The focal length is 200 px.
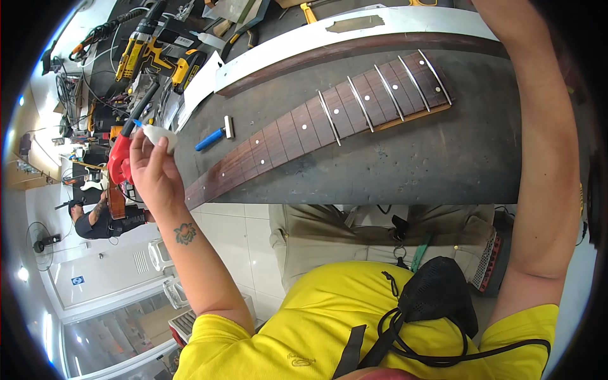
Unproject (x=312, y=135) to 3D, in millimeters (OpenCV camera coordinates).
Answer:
(9, -71, 206)

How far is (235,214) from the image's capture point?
137.5 centimetres

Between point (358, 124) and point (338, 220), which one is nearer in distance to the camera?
point (358, 124)

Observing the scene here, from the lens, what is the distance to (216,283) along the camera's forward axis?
31.1 cm

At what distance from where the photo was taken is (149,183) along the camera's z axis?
0.722ft

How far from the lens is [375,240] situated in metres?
0.446

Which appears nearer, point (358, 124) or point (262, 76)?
point (358, 124)

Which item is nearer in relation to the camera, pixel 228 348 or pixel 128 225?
pixel 228 348

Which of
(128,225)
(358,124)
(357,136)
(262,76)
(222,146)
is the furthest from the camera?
(128,225)

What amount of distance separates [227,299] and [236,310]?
0.102ft

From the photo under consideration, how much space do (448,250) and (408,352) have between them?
0.273 m

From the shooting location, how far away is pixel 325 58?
0.206 m

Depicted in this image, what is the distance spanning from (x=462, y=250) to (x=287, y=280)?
17.30 inches

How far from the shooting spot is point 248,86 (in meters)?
0.268

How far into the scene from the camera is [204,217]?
4.999 ft

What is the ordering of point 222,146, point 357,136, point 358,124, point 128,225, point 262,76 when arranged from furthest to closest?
point 128,225 → point 222,146 → point 262,76 → point 357,136 → point 358,124

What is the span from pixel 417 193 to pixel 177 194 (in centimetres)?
34.3

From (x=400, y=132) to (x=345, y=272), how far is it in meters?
0.263

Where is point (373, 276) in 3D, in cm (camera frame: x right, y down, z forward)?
(12.2, 13.5, 31.0)

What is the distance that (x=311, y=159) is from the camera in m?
0.237

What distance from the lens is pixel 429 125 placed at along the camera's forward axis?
16.6 cm

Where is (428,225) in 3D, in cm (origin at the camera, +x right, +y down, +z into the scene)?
(26.6, 5.4, 35.4)

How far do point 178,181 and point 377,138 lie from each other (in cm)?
31.2
